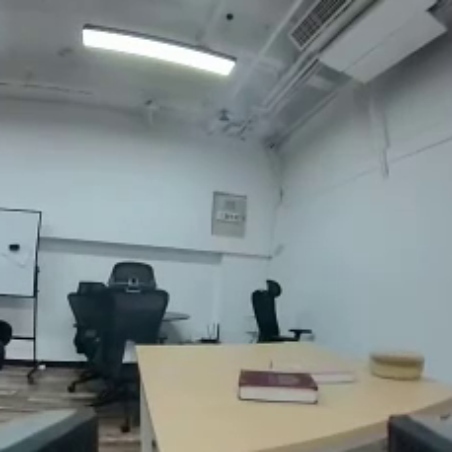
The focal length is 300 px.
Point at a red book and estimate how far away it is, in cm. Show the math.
Pixel: (273, 387)
Opposite edges: (239, 385), (316, 388)
Size in pixels = √((316 − 239)² + (388 − 385)²) = 77 px
Physical size ≈ 21.2 cm
Distance from the camera = focal length × physical size / size in pixels = 300 × 21.2 / 77 = 82.6 cm
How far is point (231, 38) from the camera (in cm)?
227.8
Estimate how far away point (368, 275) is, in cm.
236.3
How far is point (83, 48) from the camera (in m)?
2.33
